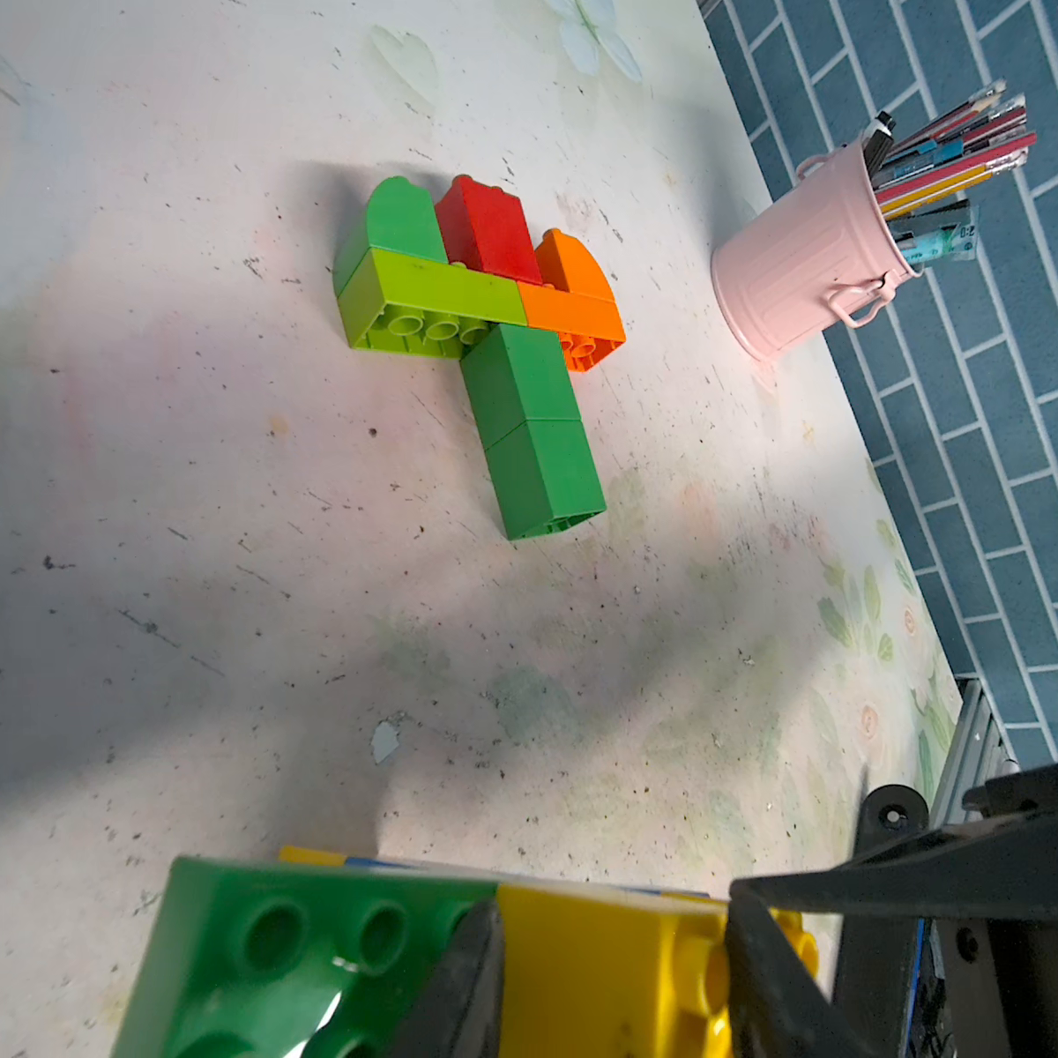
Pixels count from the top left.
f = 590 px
Q1. Not the length, the width: how wide is the green brick at pixel x=541, y=468?
A1. 4.3 centimeters

Q2. From this vantage point, how far off is the green brick at pixel x=541, y=468?
A2. 24.0 centimeters

Q3. Compute the depth of the pink cup at pixel x=812, y=262 in camera coordinates.
A3. 40.0 centimeters

